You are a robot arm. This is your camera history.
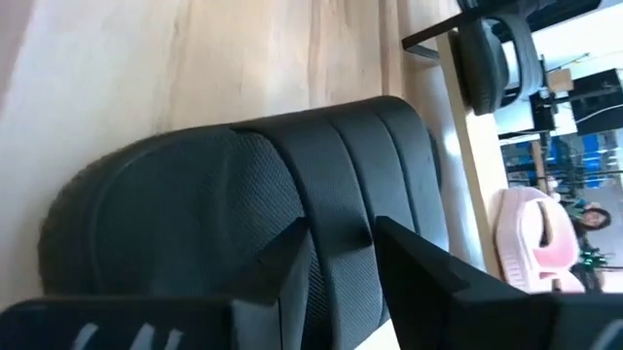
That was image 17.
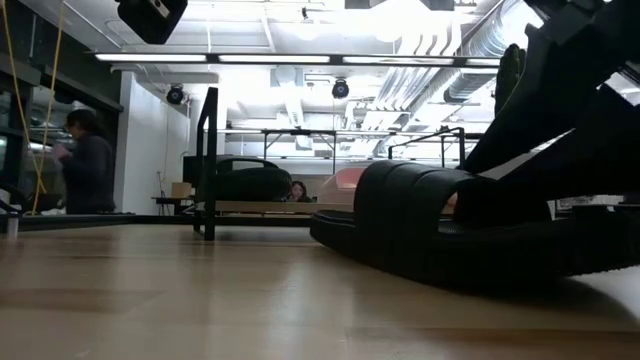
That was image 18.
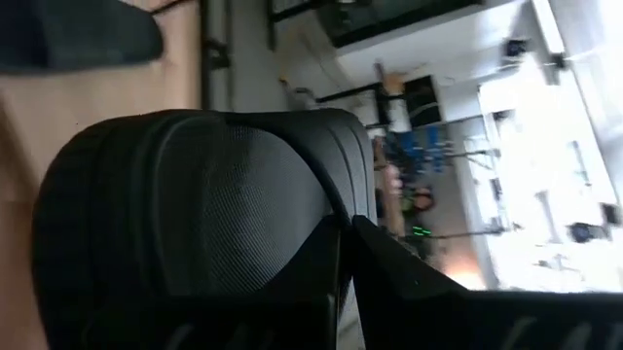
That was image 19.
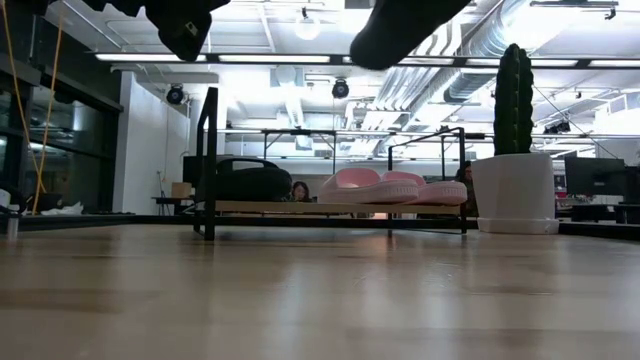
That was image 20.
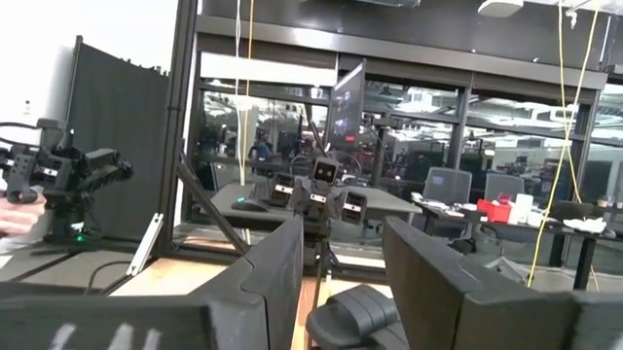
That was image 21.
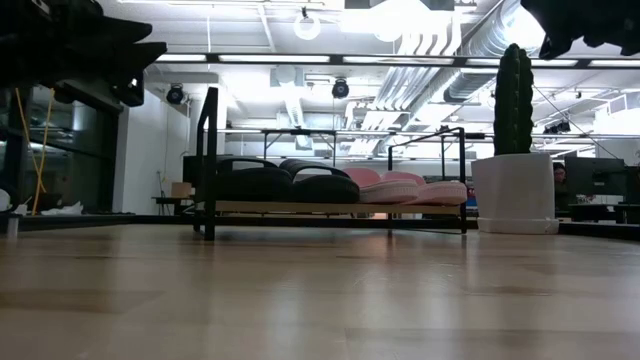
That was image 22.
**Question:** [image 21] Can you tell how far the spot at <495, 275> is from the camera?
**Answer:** 66 millimeters

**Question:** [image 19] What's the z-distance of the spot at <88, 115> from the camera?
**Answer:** 351 millimeters

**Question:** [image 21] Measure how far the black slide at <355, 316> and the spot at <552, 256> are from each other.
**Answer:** 4709 millimeters

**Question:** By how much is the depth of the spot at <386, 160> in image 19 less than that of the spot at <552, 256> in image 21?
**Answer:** 793 millimeters

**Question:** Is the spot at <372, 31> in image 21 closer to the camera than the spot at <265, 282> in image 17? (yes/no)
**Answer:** no

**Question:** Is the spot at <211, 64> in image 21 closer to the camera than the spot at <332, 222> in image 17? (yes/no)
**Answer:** no

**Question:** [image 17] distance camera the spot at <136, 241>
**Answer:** 85 millimeters

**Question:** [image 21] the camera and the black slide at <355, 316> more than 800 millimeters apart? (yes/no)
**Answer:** no

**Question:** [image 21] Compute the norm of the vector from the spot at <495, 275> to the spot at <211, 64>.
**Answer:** 4110 millimeters

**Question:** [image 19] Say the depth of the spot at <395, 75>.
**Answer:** 3351 millimeters

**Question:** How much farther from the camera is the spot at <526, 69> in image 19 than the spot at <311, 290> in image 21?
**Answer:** 4095 millimeters

